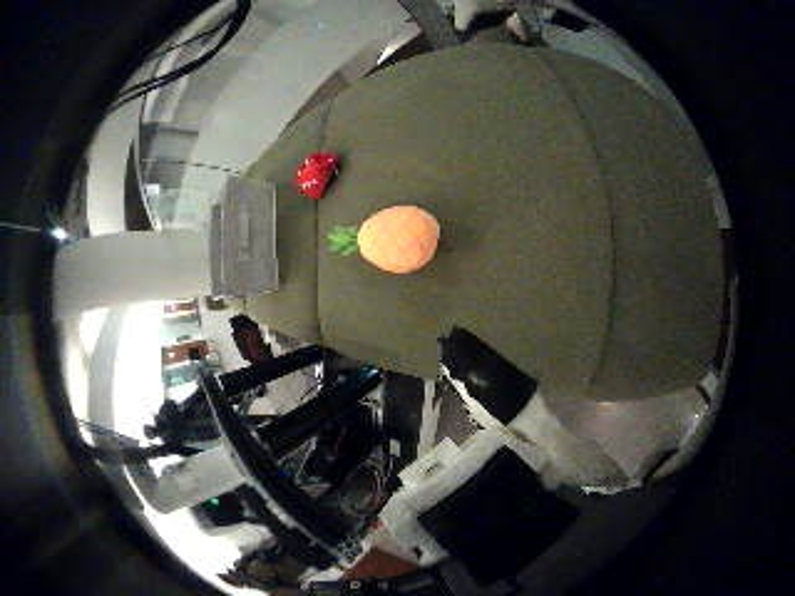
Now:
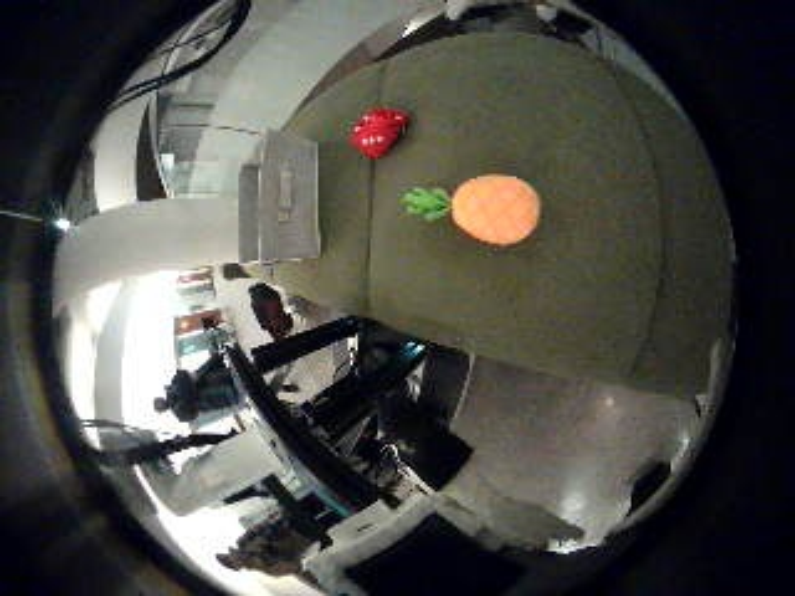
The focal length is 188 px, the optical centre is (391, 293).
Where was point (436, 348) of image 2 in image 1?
[389, 374]
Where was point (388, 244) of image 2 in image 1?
[330, 276]
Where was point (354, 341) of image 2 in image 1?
[320, 368]
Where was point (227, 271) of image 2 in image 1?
[208, 302]
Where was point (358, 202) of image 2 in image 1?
[306, 239]
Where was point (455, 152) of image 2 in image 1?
[379, 187]
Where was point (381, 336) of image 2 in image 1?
[341, 363]
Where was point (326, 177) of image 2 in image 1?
[282, 216]
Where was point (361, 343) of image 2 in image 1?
[326, 370]
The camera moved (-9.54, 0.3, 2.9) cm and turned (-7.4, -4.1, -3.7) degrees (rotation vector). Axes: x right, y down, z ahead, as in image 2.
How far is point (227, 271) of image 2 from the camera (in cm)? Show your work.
Match in image 1: (208, 302)
Lens distortion: too large to triangulate
Estimated depth ≈ 184.9 cm
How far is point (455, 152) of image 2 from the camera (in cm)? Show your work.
Match in image 1: (379, 187)
Lens distortion: too large to triangulate
Estimated depth ≈ 25.9 cm
